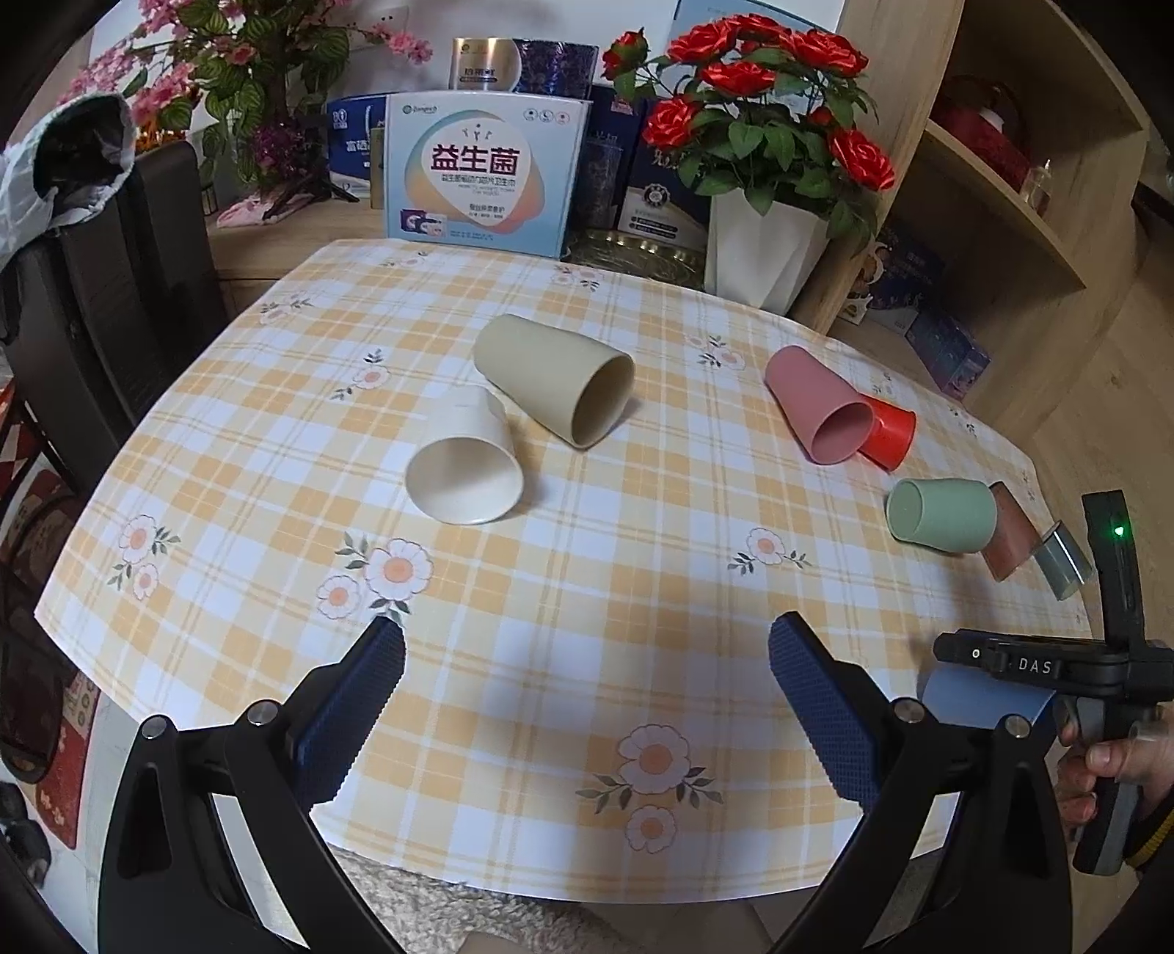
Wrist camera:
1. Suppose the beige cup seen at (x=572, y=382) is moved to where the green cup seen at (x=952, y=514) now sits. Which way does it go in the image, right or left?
Right
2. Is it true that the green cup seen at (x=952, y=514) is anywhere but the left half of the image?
Yes
